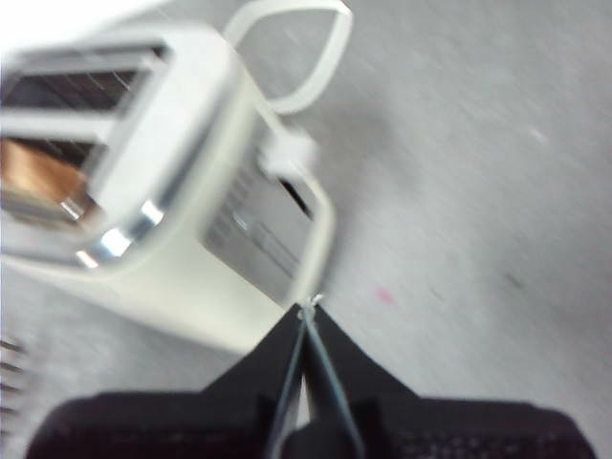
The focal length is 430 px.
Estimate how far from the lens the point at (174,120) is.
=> 0.21m
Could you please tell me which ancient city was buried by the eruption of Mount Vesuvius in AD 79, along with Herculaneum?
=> That city was Pompeii.
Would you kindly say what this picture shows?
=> It shows a blurry, close view of a cream toaster on a grey surface, with a dark gripper at the bottom of the frame.
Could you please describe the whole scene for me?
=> A cream-coloured toaster with a metallic top sits at the upper left on a grey surface, with something brown in one of its slots. Dark gripper fingers reach in from the bottom edge, and a pale, cord-like loop is visible behind the toaster. The picture is rather blurry, especially around the toaster.
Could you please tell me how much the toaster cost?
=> I'm afraid the photo doesn't show the toaster's price, so I can't tell.
